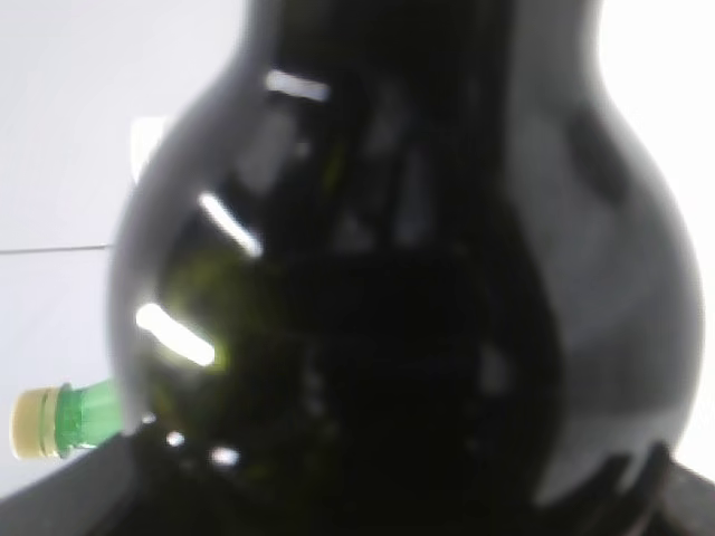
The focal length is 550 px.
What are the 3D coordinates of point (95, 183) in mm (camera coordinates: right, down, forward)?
(-201, -52, 418)

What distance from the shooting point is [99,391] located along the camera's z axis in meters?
0.246

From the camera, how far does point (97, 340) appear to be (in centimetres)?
42.9

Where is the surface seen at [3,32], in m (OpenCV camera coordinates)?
(-0.259, -0.159, 0.400)

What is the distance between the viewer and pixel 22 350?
42.8 cm

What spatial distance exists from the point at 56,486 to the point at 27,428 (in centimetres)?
18.8

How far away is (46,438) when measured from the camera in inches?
8.84

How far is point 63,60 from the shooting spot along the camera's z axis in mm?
401

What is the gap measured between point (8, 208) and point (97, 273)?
0.079m

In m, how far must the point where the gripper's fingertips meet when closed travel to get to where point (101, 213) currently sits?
0.368

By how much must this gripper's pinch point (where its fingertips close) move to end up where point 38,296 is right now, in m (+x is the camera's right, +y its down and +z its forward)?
(-0.251, 0.002, 0.306)

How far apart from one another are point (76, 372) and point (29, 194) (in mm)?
140

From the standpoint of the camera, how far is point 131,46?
1.311 ft

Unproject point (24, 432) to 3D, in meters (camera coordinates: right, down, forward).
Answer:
(-0.138, 0.074, 0.226)

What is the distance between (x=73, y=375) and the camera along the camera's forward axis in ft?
1.408

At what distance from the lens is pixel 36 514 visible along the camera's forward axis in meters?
0.064

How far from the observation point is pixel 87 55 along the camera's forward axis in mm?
399

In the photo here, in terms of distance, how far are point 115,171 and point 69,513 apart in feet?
1.296

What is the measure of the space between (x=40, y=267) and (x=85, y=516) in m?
0.420

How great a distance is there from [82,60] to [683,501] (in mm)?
443
